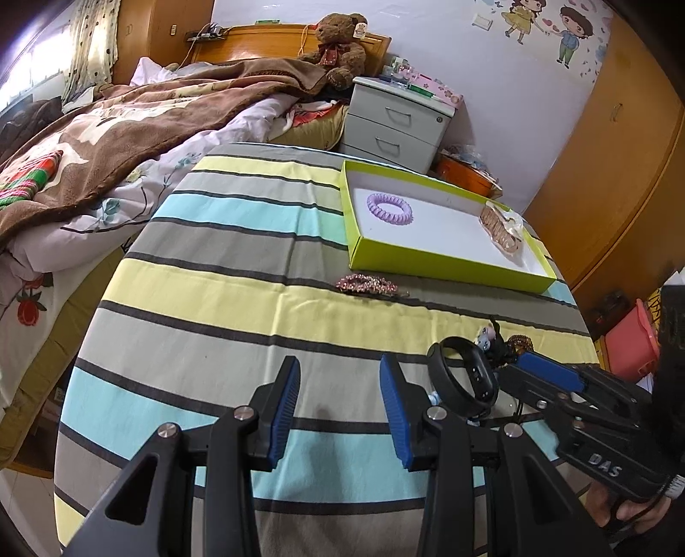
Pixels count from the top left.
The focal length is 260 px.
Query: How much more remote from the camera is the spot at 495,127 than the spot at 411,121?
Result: 18.1 cm
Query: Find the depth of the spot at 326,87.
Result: 86.9 cm
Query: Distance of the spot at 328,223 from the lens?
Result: 25.3 cm
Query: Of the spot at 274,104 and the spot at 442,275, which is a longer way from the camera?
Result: The spot at 274,104
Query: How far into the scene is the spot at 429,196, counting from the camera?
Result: 33.1 cm
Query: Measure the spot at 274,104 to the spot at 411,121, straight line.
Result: 51.2 cm
